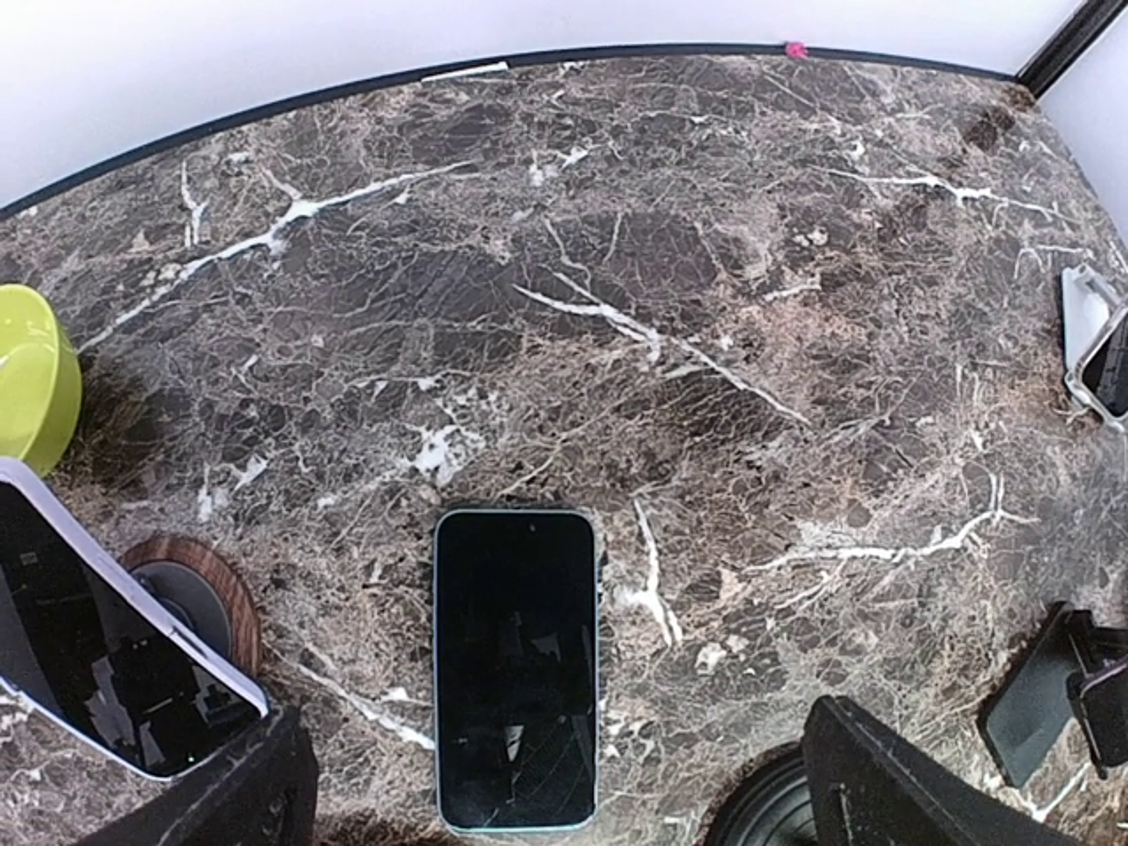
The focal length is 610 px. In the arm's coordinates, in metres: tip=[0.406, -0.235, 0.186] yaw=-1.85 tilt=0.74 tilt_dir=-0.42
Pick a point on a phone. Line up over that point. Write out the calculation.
Phone: at (515, 693)
Where the gripper would land: (511, 668)
Offset right in the picture ≈ 0.002 m
Offset up in the picture ≈ -0.012 m
Picture right, in the arm's axes = (cos(yaw), sin(yaw)) = (cos(-1.85), sin(-1.85)) = (-0.276, -0.961)
Picture up, in the arm's axes = (-sin(yaw), cos(yaw)) = (0.961, -0.276)
Move = offset right × picture right + offset up × picture up = 0.002 × (-0.276, -0.961) + (-0.012) × (0.961, -0.276) = (-0.012, 0.001) m
Goal = tip + move = (0.406, -0.235) + (-0.012, 0.001) = (0.394, -0.234) m
Distance to move = √((-0.012)² + 0.001²) = 0.012 m
Lined up before the move (within 0.02 m)? 0.012 < 0.02, so yes
